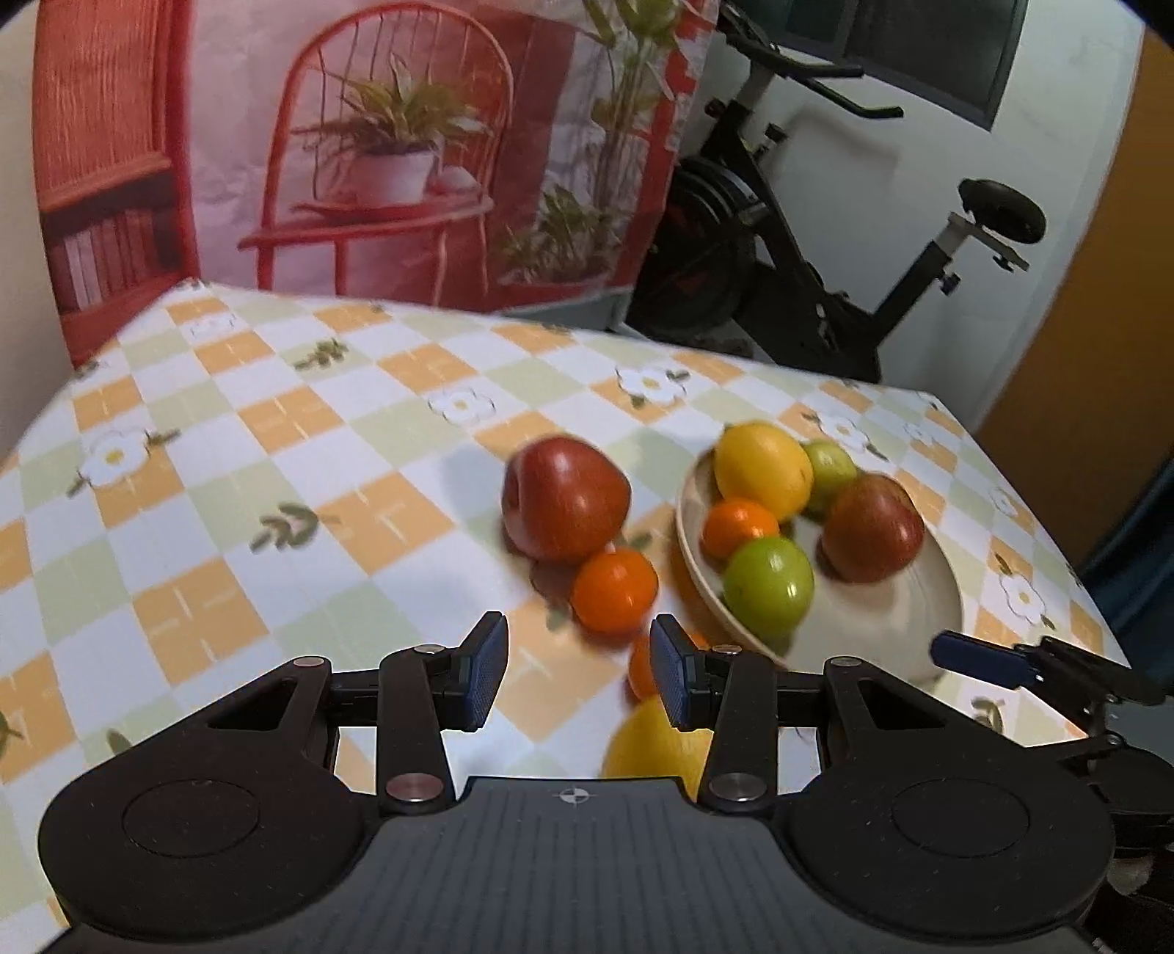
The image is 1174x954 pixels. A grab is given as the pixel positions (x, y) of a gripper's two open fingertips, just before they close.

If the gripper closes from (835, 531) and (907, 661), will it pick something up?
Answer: No

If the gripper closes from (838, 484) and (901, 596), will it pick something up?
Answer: Yes

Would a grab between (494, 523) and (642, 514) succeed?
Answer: Yes

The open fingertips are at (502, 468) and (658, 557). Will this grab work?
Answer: Yes

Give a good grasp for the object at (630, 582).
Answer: [[511, 570], [641, 489]]

